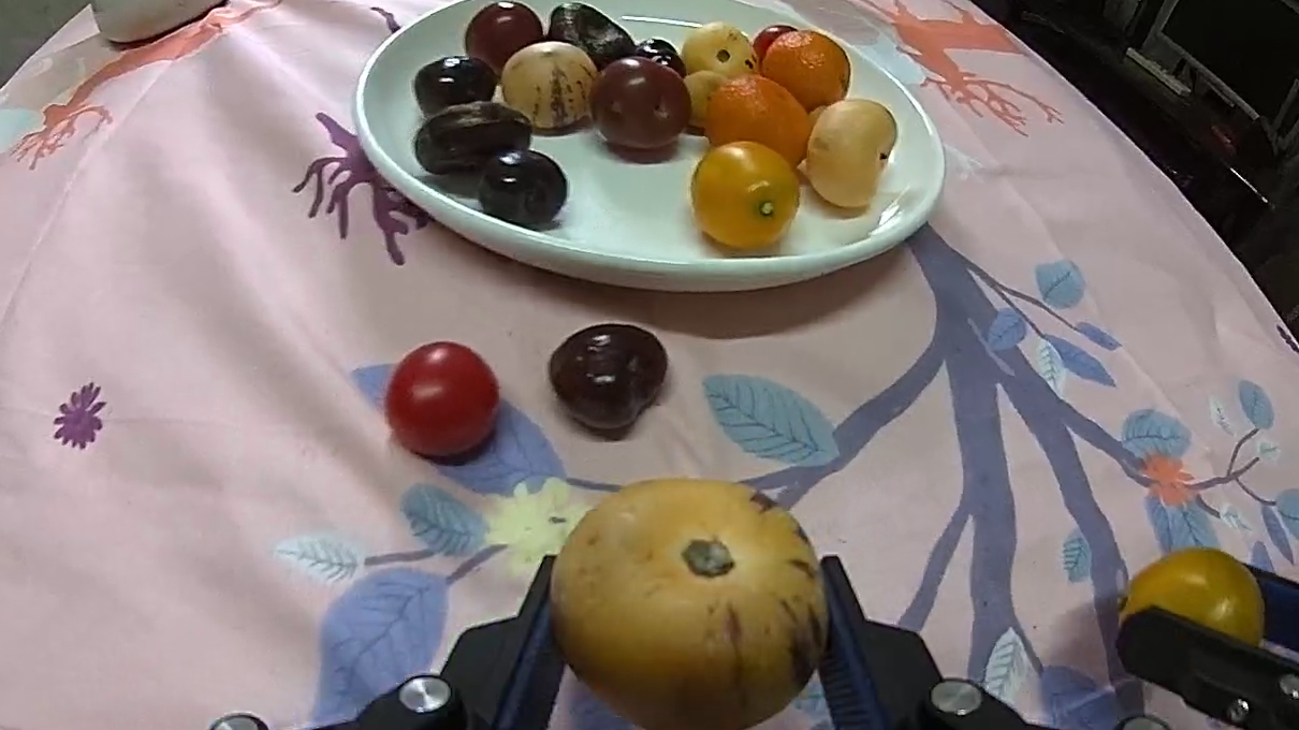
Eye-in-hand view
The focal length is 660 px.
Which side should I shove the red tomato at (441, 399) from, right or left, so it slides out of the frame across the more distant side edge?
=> left
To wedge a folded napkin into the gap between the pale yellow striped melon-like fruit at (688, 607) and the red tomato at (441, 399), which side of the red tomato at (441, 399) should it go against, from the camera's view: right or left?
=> right
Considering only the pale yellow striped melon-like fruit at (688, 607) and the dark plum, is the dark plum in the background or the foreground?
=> the background
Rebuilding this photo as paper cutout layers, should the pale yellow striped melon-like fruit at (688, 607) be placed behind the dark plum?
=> no
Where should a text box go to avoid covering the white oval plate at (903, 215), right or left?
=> left
